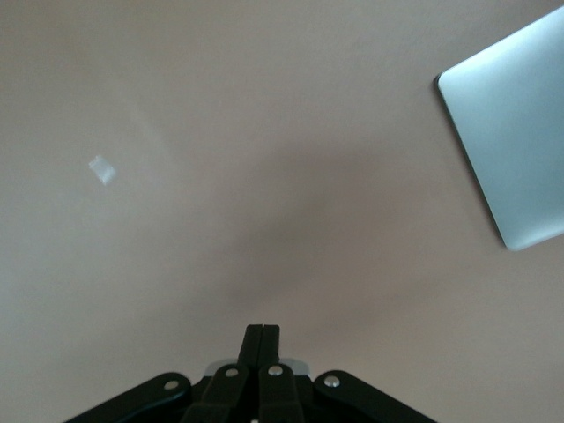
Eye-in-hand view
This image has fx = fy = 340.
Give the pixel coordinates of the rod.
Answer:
No rod in view
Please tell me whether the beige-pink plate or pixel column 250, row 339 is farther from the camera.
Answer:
Not visible
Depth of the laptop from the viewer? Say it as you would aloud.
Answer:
Thirty-four centimetres
